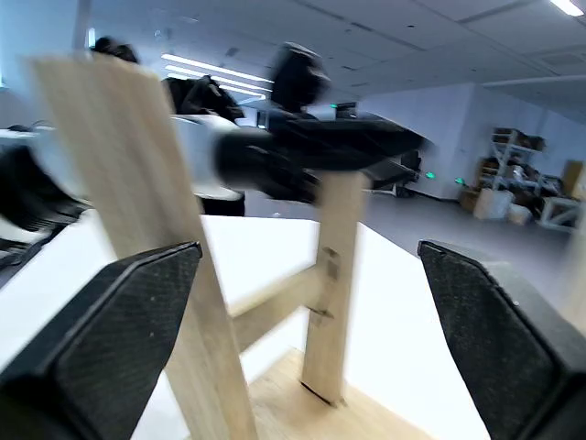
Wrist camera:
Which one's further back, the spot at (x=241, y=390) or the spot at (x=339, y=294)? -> The spot at (x=339, y=294)
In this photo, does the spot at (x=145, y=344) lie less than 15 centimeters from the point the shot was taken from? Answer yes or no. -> Yes
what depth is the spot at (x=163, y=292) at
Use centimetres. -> 7.8 centimeters
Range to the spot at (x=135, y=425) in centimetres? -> 6.7 centimeters
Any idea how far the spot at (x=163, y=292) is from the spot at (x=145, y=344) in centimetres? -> 1.4 centimeters
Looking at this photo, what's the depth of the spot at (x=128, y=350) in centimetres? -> 6.5 centimeters
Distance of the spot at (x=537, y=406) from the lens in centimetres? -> 5.1 centimeters
